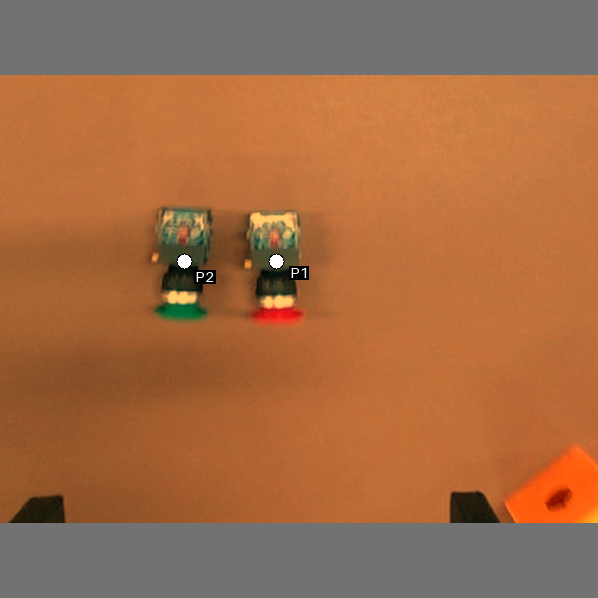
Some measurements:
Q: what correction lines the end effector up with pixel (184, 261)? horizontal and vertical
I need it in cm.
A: About 6.6 centimeters left and 3.0 centimeters up.
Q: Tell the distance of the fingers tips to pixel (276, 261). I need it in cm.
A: 29.2 centimeters away.
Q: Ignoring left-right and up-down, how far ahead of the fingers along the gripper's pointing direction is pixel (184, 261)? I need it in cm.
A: Estimated 29.2 centimeters.
